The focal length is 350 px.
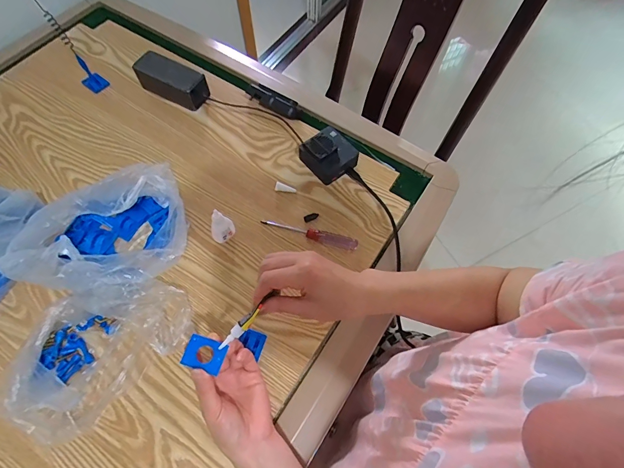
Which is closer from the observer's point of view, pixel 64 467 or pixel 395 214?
pixel 64 467

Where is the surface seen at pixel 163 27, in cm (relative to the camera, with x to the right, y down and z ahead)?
(-31.9, -44.3, 76.0)

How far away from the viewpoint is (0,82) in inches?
26.87

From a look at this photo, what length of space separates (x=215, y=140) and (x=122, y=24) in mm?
381

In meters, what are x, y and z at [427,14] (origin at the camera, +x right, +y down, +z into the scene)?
(0.263, -0.499, 0.802)

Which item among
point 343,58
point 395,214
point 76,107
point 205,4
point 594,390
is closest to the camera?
point 594,390

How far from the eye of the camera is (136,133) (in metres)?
0.633

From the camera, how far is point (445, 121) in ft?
6.350

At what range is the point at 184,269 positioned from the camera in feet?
1.722

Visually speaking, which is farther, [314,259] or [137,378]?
[137,378]

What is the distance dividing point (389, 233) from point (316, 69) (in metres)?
1.447

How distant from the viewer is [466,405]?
298 mm

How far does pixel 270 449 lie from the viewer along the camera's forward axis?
0.372 m

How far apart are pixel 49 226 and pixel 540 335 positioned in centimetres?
57.1

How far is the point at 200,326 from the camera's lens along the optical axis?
0.486m

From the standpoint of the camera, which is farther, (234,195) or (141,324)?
(234,195)

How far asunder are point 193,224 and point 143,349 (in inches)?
7.56

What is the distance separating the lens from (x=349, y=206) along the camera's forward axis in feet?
1.889

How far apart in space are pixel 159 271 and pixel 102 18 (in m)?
0.640

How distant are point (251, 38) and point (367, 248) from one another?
124.2cm

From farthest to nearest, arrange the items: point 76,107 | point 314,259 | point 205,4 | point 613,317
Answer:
point 205,4 > point 76,107 > point 314,259 > point 613,317

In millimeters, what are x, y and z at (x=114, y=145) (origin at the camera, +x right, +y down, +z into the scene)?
(-346, -154, 618)

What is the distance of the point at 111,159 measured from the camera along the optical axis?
605mm
